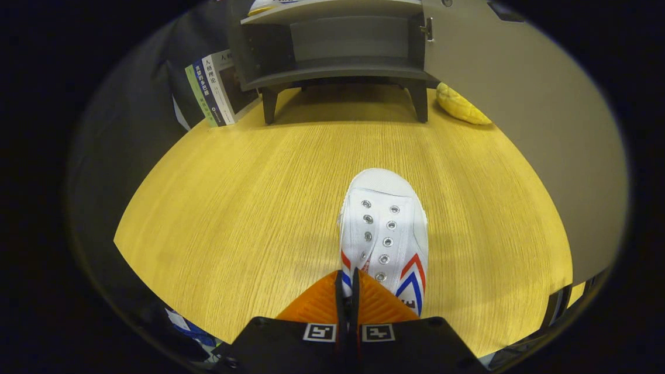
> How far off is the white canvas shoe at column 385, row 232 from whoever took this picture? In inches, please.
5.4 inches
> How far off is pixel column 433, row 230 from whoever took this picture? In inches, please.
7.0 inches
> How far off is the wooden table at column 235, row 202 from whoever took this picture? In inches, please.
9.6 inches
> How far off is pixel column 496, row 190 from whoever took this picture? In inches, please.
7.5 inches
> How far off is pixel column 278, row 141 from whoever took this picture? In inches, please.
12.6 inches
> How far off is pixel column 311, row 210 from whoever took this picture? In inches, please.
8.6 inches
